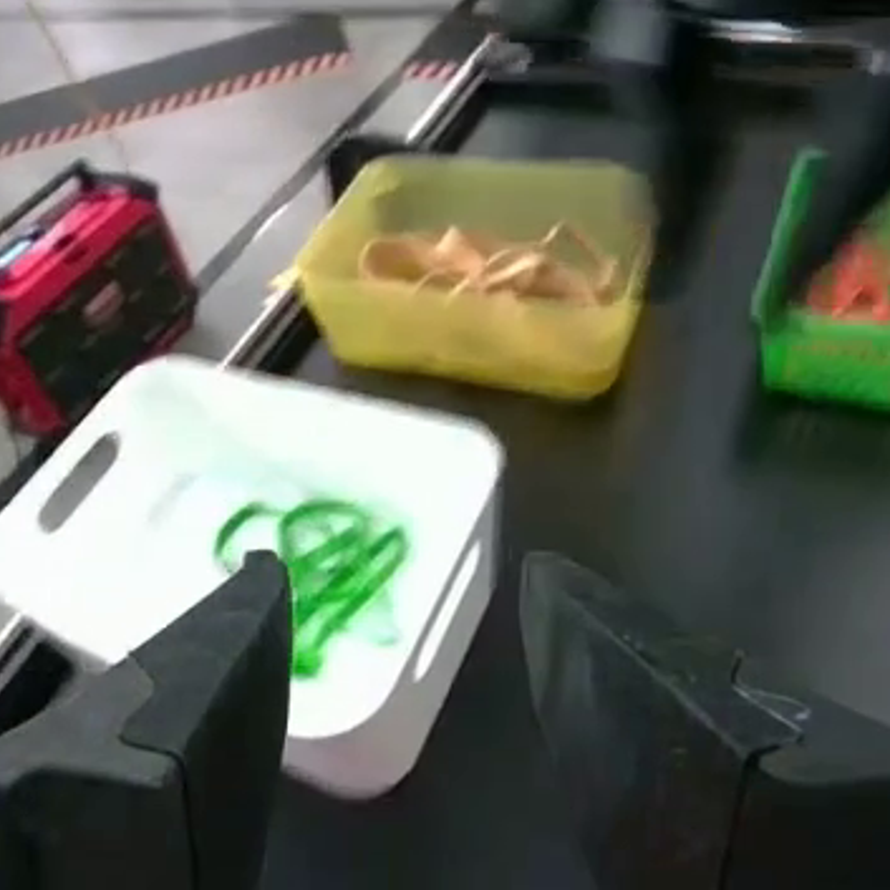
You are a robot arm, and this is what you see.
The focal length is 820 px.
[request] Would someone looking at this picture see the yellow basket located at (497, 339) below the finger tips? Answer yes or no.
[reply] no
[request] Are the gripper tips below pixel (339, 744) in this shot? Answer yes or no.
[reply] no
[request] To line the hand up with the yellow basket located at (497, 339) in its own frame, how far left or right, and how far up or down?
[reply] 7.4 centimetres to the right, then 3.9 centimetres down
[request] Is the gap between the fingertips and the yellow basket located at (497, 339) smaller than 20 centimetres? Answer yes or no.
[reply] no
